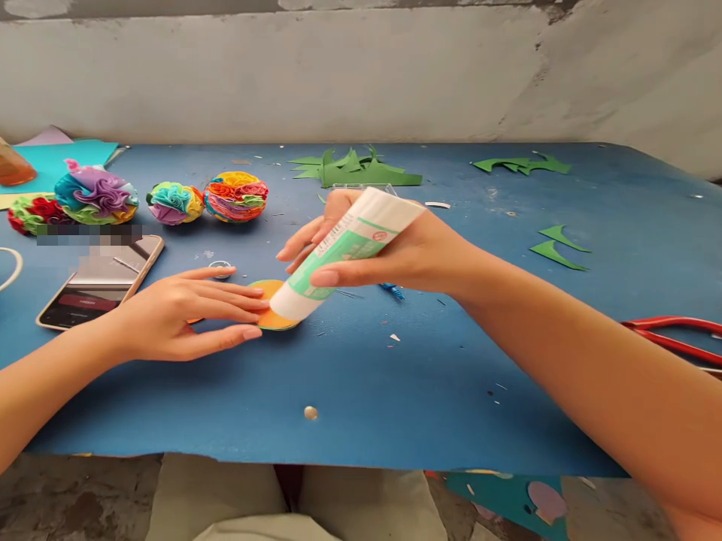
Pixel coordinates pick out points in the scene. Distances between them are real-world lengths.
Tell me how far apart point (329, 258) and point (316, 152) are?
42.5cm

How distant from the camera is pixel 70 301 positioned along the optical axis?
0.480ft

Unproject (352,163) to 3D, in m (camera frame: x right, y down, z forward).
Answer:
(-0.014, -0.226, 0.412)

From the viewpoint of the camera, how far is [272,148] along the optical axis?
1.412 ft

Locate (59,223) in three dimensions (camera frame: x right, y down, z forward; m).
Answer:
(-0.370, -0.083, 0.183)

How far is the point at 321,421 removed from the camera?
19.3cm

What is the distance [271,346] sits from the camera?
8.12 inches

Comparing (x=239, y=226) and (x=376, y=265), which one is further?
(x=239, y=226)

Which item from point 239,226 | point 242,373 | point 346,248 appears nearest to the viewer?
point 346,248

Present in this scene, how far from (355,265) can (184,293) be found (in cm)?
11.2

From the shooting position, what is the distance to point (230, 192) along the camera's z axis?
9.22 inches

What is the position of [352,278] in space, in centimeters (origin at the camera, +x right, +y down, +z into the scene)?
(-0.4, 0.6, 12.7)

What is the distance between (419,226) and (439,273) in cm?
3.5

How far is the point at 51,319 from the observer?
13.3 cm

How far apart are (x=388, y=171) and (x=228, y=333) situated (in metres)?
0.402

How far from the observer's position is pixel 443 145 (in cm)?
57.8

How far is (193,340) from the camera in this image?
5.15 inches

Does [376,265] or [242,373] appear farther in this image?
[242,373]

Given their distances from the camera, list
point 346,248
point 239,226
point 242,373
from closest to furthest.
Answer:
point 346,248 < point 242,373 < point 239,226

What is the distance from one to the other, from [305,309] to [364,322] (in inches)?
4.29

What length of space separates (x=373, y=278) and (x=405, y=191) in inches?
13.48

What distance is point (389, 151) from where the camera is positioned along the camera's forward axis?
515mm
